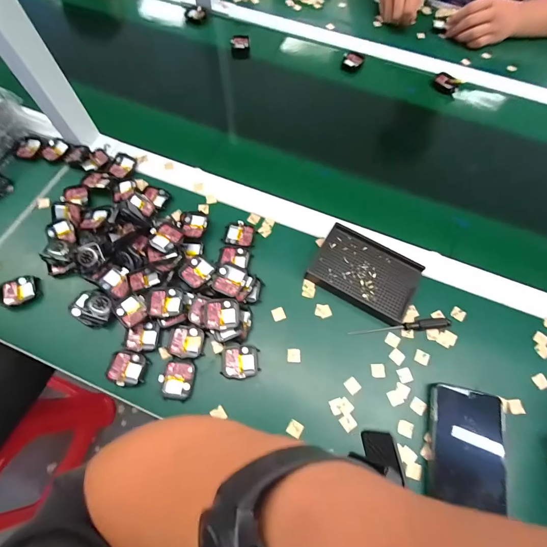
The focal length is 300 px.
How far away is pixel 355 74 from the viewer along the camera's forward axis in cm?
61.4

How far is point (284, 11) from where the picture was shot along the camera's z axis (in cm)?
67.3

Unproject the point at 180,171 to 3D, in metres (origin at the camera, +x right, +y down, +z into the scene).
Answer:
(-0.150, -0.165, 0.482)

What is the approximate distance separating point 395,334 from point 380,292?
2.29 inches

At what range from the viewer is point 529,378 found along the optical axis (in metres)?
0.371

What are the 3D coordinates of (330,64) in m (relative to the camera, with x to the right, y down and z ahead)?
(0.116, -0.427, 0.612)

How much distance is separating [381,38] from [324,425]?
78.1cm

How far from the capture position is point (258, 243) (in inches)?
17.09

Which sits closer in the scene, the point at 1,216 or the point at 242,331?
the point at 242,331

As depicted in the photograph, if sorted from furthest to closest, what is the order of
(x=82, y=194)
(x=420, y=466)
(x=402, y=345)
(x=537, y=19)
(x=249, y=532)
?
(x=537, y=19) → (x=82, y=194) → (x=402, y=345) → (x=420, y=466) → (x=249, y=532)

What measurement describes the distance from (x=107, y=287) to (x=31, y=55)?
299mm

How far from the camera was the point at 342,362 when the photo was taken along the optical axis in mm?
376

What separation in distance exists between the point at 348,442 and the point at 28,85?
0.614 metres

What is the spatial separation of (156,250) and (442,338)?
39.3 centimetres

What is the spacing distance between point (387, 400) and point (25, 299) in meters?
0.478

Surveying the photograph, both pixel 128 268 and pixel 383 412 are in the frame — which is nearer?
pixel 383 412

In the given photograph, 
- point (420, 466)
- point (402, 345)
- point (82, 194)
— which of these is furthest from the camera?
point (82, 194)

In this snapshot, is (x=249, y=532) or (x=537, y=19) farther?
(x=537, y=19)

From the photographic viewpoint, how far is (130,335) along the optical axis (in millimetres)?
374

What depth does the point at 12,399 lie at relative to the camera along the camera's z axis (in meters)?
0.530

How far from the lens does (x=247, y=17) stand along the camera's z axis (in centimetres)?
65.8

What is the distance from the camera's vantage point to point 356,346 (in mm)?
382

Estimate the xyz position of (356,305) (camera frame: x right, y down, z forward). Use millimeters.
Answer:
(112, 43, 401)
